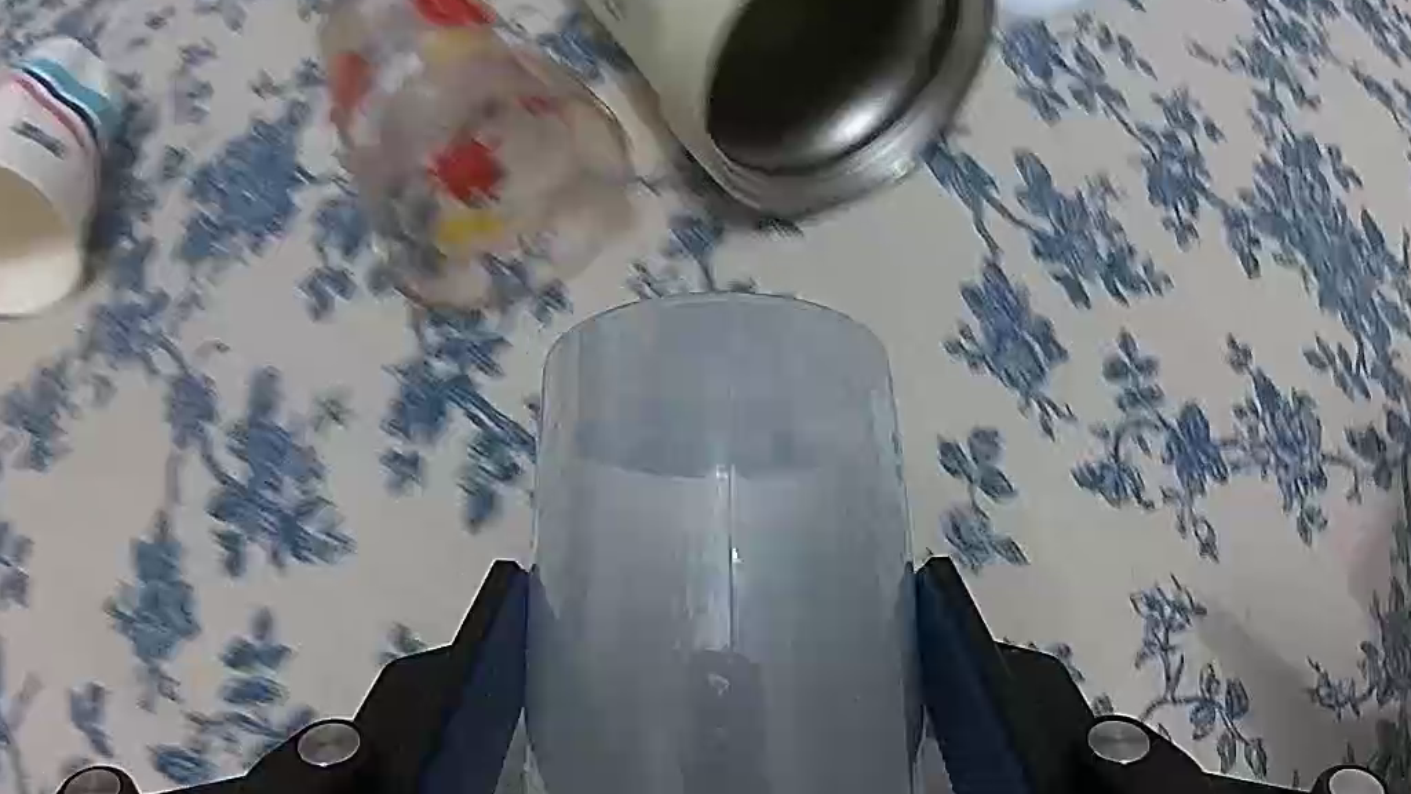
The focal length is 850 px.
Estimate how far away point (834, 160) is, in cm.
23.2
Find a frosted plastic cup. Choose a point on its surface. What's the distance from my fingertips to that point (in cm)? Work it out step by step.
Where the fingertips would meet: at (723, 584), depth ≈ 13.1 cm
Frosted plastic cup: at (724, 663), depth ≈ 9.2 cm
Ahead = object depth − fingertip depth = 9.2 − 13.1 = -3.9 cm
Right of the fingertips ≈ 0.0 cm
Down from the fingertips ≈ -0.1 cm
Distance = √(ahead² + right² + down²) = √((-3.9)² + 0.0² + (-0.1)²) = 3.9 cm
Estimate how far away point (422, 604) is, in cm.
17.6
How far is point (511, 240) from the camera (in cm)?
22.7
